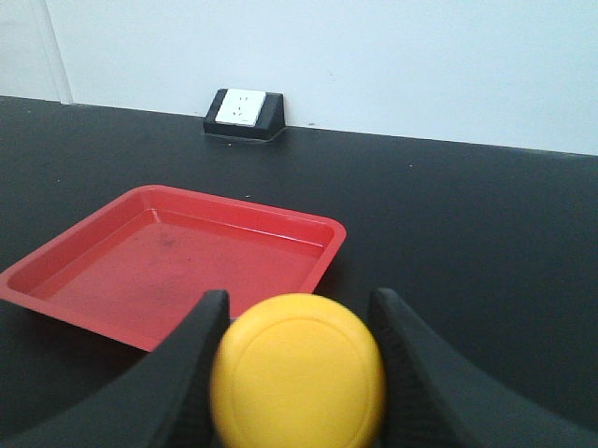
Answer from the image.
the yellow-capped button at (297, 369) camera depth:
4.0 inches
depth of point (213, 19):
36.6 inches
point (399, 28) depth value:
32.1 inches
true distance the yellow-capped button at (297, 369) to point (188, 187):
26.7 inches
measured depth of point (363, 225):
25.0 inches
depth order point (471, 156) vs point (124, 328) - farther:
point (471, 156)
point (188, 187) range from camera:
29.7 inches
point (425, 161) z-depth:
31.8 inches
